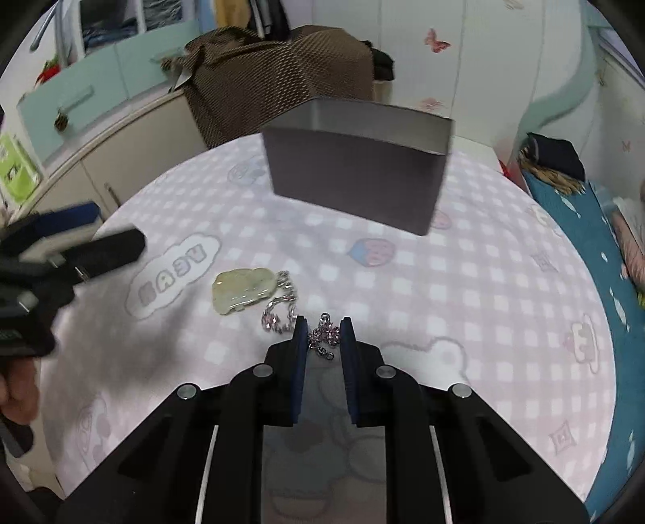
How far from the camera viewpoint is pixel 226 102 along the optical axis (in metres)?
0.631

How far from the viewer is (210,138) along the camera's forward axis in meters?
0.782

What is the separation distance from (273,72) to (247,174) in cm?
45.4

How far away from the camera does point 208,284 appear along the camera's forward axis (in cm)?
16.1

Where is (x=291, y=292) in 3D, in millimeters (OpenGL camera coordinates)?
(-19, -19, -153)

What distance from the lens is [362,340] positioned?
0.429ft

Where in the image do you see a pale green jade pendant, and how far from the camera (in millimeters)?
(241,290), 150 millimeters

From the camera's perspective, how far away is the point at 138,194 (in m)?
0.262

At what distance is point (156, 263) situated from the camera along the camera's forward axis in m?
0.178

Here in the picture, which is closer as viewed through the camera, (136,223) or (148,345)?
(148,345)

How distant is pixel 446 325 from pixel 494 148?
1.335m

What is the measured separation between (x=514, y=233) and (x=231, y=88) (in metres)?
0.786

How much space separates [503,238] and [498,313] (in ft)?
0.254

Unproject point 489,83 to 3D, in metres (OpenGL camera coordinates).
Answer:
(0.788, 0.847, -0.738)

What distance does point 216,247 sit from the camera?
0.184 m

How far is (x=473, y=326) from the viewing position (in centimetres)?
12.8

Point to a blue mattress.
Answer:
(605,241)

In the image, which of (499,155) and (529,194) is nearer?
(529,194)

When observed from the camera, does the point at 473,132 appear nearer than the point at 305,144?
No
